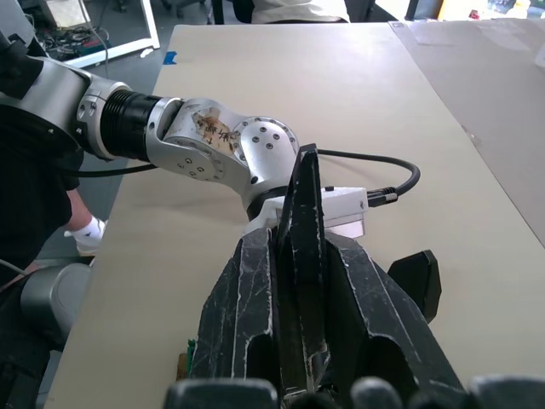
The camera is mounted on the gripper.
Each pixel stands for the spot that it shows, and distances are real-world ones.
**Between the spot at pixel [363, 273] and the spot at pixel [180, 89], how far is it?**
44.6 cm

**What's the range from the camera to the spot at pixel [244, 205]?**
25.0 cm

**What's the depth to the spot at pixel [166, 169]?**
26.5 cm

**Tell me the distance from the camera to the spot at pixel [292, 285].**
7.8 cm

**The spot at pixel [180, 89] or the spot at pixel [125, 95], which one's closer?**
The spot at pixel [125, 95]

**For this image, determine the depth of the spot at pixel [427, 331].**
5.9 cm

**What's the camera's distance to the spot at pixel [363, 273]?**
6.9 cm

